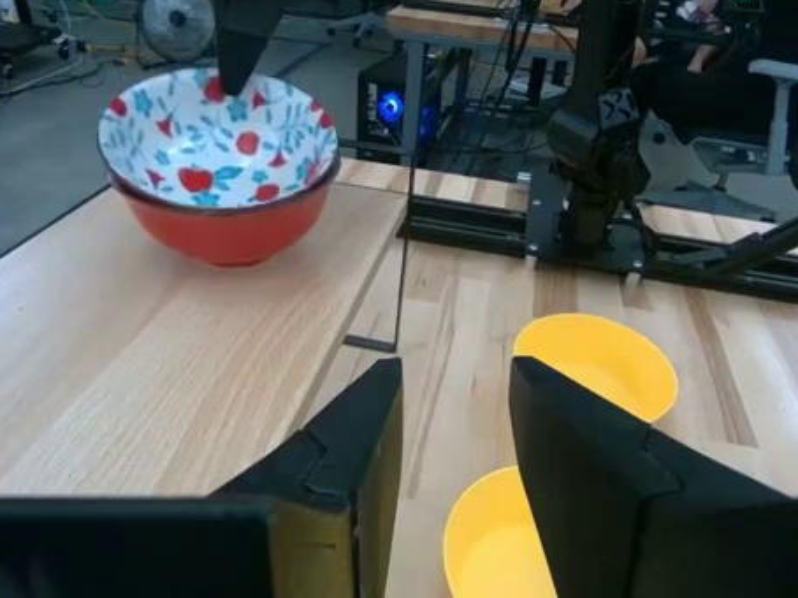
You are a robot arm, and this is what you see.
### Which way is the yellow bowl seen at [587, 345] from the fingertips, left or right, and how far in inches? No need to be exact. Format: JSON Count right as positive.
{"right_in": 5}

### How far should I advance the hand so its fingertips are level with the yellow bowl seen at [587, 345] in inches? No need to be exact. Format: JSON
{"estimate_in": 13}

